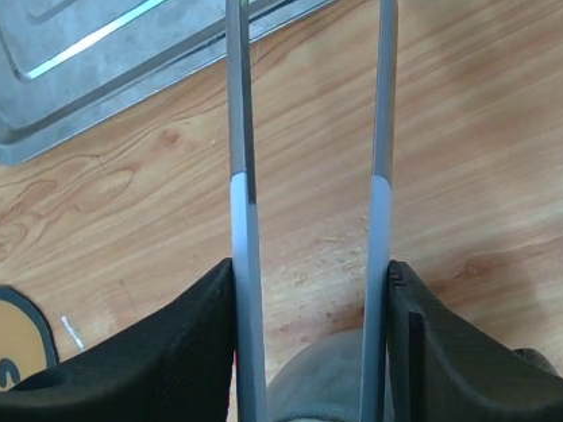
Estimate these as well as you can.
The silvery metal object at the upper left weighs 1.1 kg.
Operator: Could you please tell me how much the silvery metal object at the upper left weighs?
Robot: It weighs 1.1 kg.
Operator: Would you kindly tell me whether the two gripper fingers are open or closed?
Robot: Open, with a gap between
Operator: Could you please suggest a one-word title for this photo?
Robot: Tabletop
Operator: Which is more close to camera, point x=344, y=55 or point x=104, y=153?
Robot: point x=344, y=55
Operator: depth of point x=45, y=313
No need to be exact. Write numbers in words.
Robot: three hundred fifty-five millimetres
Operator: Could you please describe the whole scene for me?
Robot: Two long, pale grey gripper fingers with dark mounts reach over a light brown wooden surface with visible grain. Part of a silvery metal tray is at the upper left, and a round, orange-brown object with a black rim is at the left edge. A smooth grey rounded object is partly visible at the bottom, between the fingers.
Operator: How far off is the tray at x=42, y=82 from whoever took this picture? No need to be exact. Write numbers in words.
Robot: three hundred twenty-four millimetres
